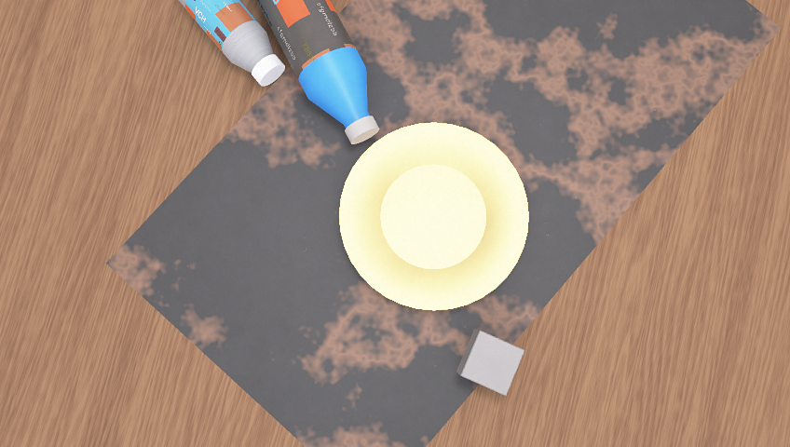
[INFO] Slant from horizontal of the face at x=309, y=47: 17 degrees
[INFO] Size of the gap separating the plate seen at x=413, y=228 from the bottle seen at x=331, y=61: 7 millimetres
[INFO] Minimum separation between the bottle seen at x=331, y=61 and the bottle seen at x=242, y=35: 6 millimetres
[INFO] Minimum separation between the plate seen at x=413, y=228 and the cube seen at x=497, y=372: 24 millimetres
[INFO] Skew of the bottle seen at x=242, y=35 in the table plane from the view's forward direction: 41 degrees
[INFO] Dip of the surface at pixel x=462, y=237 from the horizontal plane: 0 degrees
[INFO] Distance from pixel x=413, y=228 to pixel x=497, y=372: 156 millimetres
